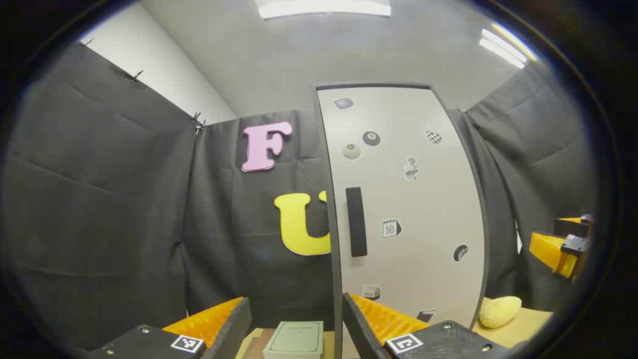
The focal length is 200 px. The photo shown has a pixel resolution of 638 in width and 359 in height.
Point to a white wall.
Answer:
[161, 71]

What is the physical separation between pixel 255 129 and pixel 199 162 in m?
0.232

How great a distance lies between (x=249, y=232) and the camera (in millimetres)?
534

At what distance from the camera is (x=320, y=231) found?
1.757 feet

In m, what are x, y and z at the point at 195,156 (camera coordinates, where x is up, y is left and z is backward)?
(0.104, 0.424, -0.596)

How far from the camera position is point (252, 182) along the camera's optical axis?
22.70 inches

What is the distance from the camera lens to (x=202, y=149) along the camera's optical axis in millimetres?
609

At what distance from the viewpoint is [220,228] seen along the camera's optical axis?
55.3 centimetres

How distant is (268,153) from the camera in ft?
1.966

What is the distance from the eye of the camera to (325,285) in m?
0.497

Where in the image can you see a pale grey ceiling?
[285,52]

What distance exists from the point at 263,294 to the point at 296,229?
254mm

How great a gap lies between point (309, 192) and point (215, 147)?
1.235ft

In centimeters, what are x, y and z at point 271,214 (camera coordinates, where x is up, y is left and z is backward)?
(-11.4, 13.4, -54.9)

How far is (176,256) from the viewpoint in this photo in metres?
0.494

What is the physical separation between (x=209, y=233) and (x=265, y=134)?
405mm
